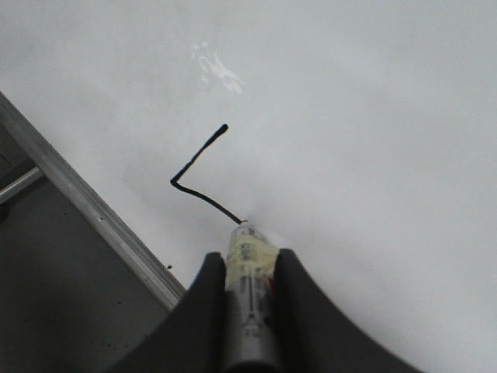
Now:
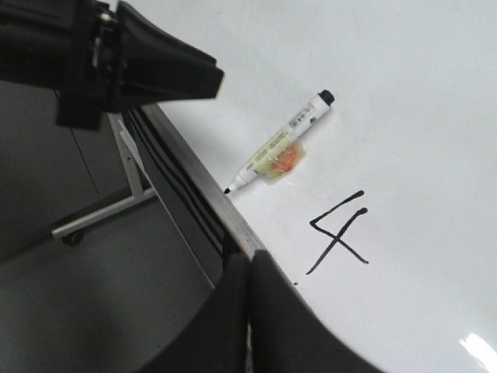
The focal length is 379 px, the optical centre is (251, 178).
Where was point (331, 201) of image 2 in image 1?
[190, 146]
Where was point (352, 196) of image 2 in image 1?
[215, 135]
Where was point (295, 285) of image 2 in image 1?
[169, 269]
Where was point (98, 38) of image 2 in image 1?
moved
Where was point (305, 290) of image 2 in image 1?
[180, 273]
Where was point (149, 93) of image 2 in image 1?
moved
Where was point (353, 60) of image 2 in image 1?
out of view
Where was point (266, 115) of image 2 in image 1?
[88, 33]
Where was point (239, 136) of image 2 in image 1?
[61, 72]
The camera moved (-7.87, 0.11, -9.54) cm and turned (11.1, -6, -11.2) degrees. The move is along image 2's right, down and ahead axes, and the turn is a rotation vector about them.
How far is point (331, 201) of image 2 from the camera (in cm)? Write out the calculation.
Match in image 1: (190, 146)
Lens distortion: small
Corrected for the turn = (190, 146) rotated by (-11.1, 6, 11.2) degrees = (230, 212)
Parallax in x = 230 − 331 = -101 px
Pixels from centre = 230 − 251 = -21 px
Depth = (focal length × move right − pixels from centre × move ahead) ÷ parallax = (379 × (-7.87) − (-21) × (-9.54)) ÷ (-101) = (-2982.73 − 200.34) ÷ (-101) = -3183.07 ÷ (-101) = 31.5 cm
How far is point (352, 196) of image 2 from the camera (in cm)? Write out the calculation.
Match in image 1: (215, 135)
Lens distortion: small
Corrected for the turn = (215, 135) rotated by (-11.1, 6, 11.2) degrees = (257, 206)
Parallax in x = 257 − 352 = -95 px
Pixels from centre = 257 − 251 = 6 px
Depth = (focal length × move right − pixels from centre × move ahead) ÷ parallax = (379 × (-7.87) − 6 × (-9.54)) ÷ (-95) = (-2982.73 − (-57.24)) ÷ (-95) = -2925.49 ÷ (-95) = 30.8 cm
